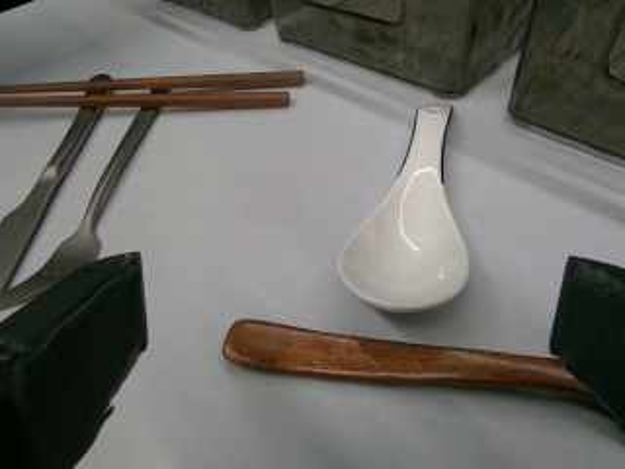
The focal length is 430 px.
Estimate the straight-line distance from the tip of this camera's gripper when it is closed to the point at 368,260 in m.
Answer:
0.036

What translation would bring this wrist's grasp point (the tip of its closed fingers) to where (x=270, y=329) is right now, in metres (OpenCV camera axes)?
(-0.021, 0.025, 0.029)

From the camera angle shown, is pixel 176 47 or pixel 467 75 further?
pixel 176 47

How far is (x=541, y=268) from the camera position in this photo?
0.486ft

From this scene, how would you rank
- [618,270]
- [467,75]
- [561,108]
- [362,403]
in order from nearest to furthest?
[618,270] → [362,403] → [561,108] → [467,75]

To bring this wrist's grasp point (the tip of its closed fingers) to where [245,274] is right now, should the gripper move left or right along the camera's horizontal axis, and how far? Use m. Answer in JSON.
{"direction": "left", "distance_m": 0.033}

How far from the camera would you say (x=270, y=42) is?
0.298m

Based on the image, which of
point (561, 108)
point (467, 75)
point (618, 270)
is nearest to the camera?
point (618, 270)

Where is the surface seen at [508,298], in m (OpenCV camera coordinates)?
(0.066, 0.021, 0.143)

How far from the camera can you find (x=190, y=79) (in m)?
0.263

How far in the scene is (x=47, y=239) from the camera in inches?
7.78

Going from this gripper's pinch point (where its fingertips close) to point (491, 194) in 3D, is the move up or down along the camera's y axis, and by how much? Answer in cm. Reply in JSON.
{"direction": "up", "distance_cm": 2.3}

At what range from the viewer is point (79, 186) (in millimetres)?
222

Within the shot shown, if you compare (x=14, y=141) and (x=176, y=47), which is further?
(x=176, y=47)

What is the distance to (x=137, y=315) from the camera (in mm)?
83

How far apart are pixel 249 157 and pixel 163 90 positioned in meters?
0.099

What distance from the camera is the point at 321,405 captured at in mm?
129

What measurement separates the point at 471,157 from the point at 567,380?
0.344ft

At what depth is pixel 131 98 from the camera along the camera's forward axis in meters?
0.260

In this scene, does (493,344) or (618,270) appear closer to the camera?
(618,270)

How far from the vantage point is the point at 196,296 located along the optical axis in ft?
0.535

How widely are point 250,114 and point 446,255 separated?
0.147 meters

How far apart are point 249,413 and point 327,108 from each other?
0.536 ft

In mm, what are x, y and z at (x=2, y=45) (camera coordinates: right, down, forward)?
(-288, -175, 386)

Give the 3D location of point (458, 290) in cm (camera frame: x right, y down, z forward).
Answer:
(4.3, 1.6, 12.6)

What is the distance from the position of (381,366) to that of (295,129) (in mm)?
138

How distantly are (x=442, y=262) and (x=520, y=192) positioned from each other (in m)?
0.059
